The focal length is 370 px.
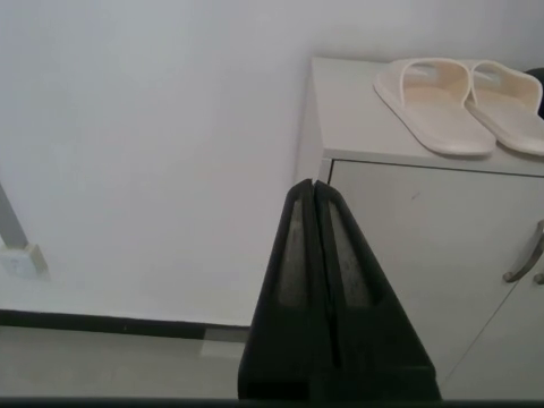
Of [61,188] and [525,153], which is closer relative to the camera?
[525,153]

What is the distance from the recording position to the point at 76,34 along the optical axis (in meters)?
0.52

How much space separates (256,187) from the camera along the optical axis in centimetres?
65.3

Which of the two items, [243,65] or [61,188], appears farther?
[61,188]

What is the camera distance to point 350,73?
1.551 ft

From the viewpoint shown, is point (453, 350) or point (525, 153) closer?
point (525, 153)

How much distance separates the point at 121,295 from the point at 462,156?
2.487ft

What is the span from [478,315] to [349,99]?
0.31 metres

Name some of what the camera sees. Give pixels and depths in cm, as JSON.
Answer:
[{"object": "handles", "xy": [540, 252], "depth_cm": 36.1}]

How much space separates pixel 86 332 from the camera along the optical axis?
0.90 meters

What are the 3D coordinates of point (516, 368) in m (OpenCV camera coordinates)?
(0.361, 0.244, 0.525)

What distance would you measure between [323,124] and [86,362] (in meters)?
0.83

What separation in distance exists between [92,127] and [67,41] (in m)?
0.13

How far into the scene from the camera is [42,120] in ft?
1.94

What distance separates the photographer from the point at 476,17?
19.93 inches

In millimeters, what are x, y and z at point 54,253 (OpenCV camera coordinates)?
(-444, 100, 756)

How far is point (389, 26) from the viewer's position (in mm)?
512

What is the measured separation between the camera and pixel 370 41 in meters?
0.52
